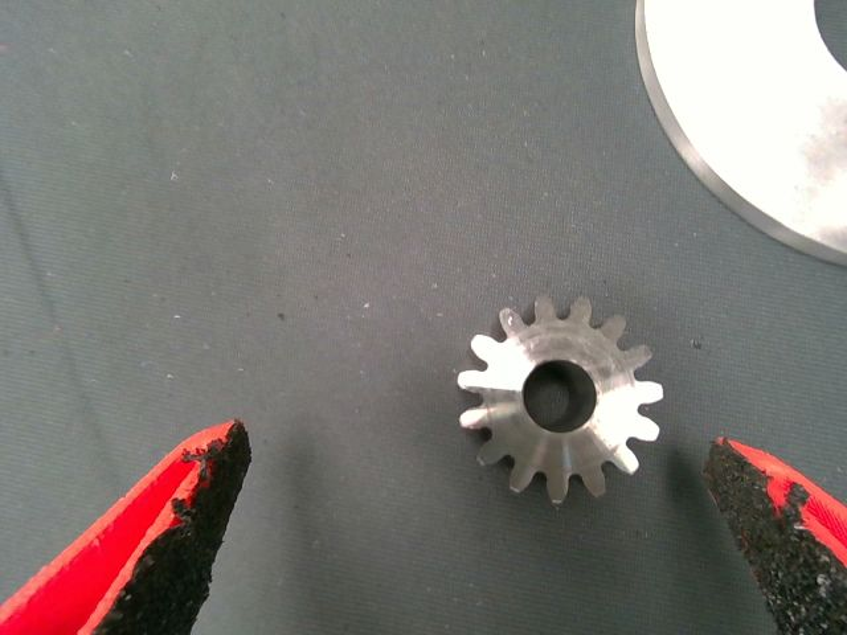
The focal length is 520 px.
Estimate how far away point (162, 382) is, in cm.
13.2
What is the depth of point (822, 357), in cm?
12.8
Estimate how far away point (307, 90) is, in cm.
14.2
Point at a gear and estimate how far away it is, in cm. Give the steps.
Pixel: (563, 455)
Endpoints: (534, 322), (589, 491)
Span in the image = sqrt((589 - 534)**2 + (491 - 322)**2) = 178 px
True span ~ 3.7 cm
Depth = focal length * true span / span in the image = 520 * 3.7 / 178 = 10.8 cm
